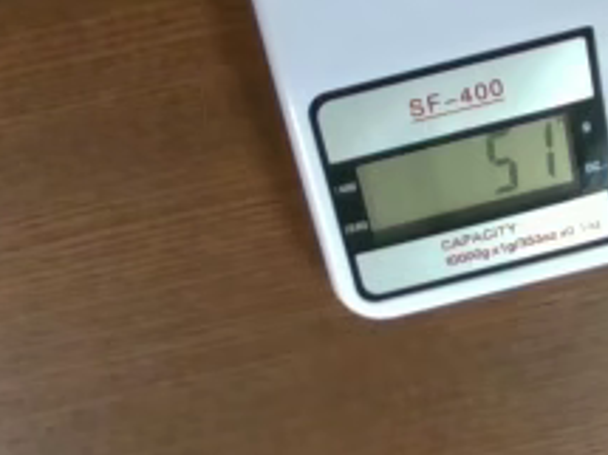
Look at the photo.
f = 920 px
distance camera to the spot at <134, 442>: 10.4 inches
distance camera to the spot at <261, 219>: 9.6 inches
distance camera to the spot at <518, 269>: 9.0 inches
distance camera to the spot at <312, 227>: 9.6 inches
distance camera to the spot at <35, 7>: 9.1 inches
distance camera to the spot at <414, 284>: 9.1 inches
